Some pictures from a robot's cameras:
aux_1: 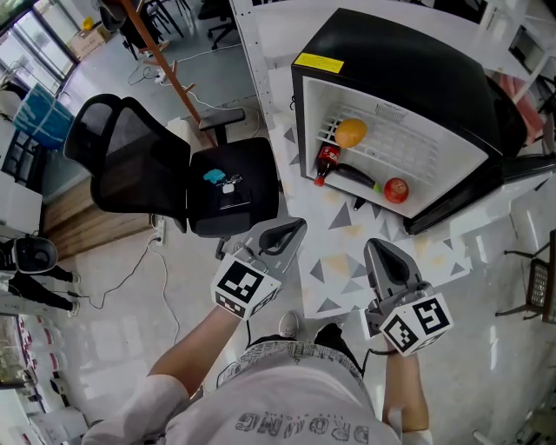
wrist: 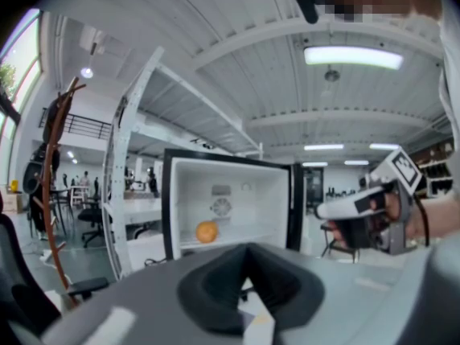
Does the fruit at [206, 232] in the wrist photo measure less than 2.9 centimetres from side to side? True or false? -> false
